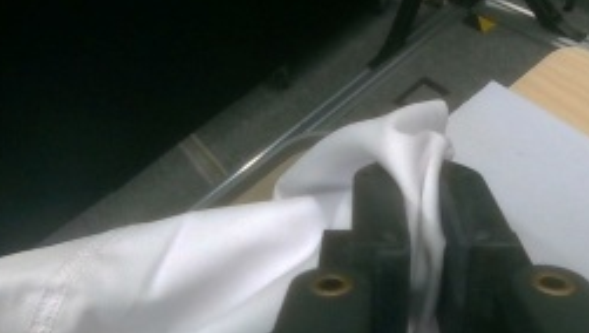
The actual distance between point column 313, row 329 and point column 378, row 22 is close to 167 centimetres.
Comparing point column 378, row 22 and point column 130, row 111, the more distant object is point column 378, row 22.
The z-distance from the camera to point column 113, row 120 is 126 centimetres.
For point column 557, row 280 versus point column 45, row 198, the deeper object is point column 45, row 198.
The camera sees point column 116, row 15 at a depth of 113 centimetres.
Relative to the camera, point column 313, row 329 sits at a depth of 6 centimetres.
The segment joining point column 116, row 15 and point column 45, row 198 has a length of 46 centimetres.
